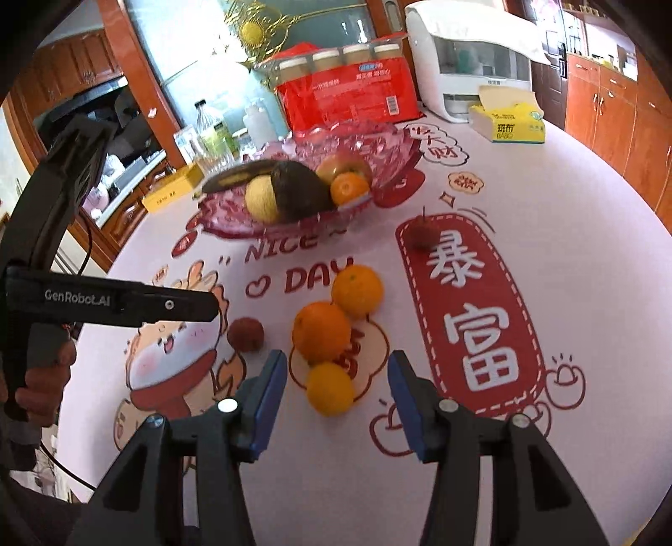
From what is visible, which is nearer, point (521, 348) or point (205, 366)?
point (521, 348)

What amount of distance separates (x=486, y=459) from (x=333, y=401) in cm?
11.3

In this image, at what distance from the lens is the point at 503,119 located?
30.4 cm

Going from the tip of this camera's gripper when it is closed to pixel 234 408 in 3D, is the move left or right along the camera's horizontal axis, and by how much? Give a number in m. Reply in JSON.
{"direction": "left", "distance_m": 0.035}

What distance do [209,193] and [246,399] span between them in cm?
28.3

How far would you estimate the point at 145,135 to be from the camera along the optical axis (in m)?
1.378

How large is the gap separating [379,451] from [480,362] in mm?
95

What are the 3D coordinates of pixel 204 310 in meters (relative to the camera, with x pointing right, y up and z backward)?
(-0.081, -0.013, -0.142)

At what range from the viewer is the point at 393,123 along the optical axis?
1.530ft

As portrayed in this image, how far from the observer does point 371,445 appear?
14.8 cm

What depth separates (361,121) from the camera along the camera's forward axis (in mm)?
320

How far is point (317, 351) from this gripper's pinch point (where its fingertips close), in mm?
42

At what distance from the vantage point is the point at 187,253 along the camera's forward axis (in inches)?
13.85

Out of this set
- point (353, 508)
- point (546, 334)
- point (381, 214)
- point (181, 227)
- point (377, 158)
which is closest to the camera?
point (353, 508)

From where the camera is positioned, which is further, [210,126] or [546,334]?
[210,126]

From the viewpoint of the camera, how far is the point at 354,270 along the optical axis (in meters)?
0.196

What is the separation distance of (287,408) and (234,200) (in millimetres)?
276

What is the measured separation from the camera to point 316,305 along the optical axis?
0.182 metres

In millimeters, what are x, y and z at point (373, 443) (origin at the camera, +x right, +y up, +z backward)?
(25, -103, -149)

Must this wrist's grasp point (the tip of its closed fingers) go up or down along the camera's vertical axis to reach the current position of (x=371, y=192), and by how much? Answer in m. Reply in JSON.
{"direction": "up", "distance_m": 0.113}

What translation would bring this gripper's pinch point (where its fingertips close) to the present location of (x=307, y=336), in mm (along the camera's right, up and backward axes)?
(-21, 5, -41)

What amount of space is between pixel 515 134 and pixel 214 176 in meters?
0.501

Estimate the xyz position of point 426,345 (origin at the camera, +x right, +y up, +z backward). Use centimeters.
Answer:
(6.7, -4.2, -18.2)

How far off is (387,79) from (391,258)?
1.400 ft

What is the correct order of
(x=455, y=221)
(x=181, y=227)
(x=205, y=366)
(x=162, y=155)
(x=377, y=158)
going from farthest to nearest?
1. (x=162, y=155)
2. (x=181, y=227)
3. (x=377, y=158)
4. (x=455, y=221)
5. (x=205, y=366)

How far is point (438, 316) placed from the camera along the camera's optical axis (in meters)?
0.193

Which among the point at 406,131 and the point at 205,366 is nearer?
the point at 205,366
